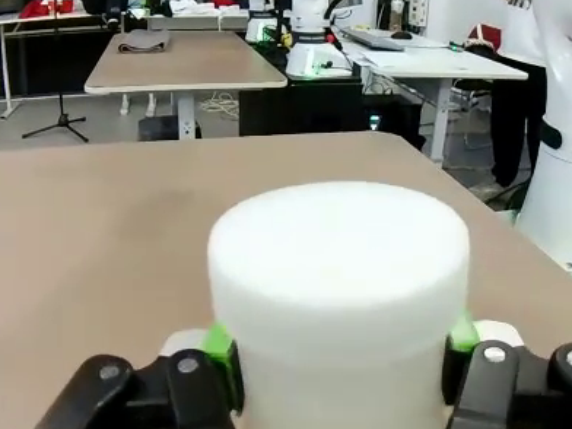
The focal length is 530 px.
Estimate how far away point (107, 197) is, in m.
0.491
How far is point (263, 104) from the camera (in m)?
1.927
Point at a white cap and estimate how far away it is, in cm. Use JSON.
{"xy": [337, 273], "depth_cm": 10.6}
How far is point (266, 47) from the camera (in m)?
2.199
